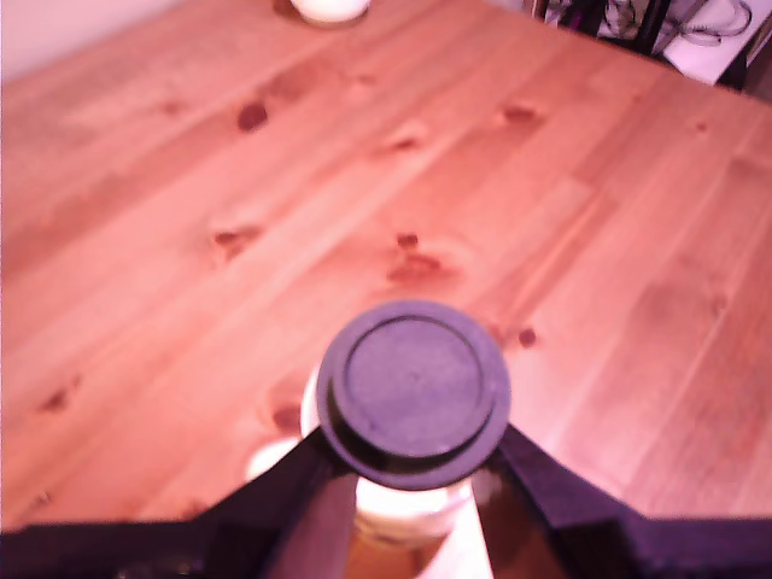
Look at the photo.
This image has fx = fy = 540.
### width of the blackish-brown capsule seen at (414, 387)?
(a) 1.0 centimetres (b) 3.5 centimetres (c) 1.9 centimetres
b

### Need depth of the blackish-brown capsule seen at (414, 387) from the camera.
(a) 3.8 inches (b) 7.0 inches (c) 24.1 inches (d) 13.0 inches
a

